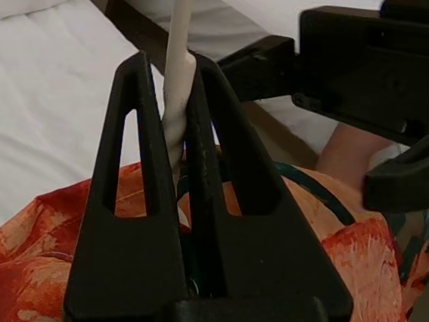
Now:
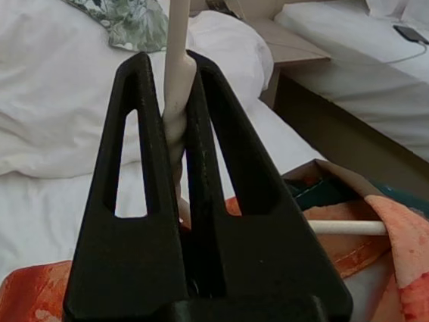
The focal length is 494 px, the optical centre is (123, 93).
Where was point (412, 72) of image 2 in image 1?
out of view
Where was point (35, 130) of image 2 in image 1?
out of view
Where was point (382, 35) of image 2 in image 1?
out of view
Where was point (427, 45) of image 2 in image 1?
out of view
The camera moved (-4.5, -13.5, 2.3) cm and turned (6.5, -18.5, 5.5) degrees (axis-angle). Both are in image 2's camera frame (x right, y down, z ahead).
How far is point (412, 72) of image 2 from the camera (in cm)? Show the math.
Same point in image 1: out of view, so can't triangulate
Depth ≈ 147.1 cm
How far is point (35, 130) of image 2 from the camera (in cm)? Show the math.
Same point in image 1: out of view, so can't triangulate
Depth ≈ 88.9 cm
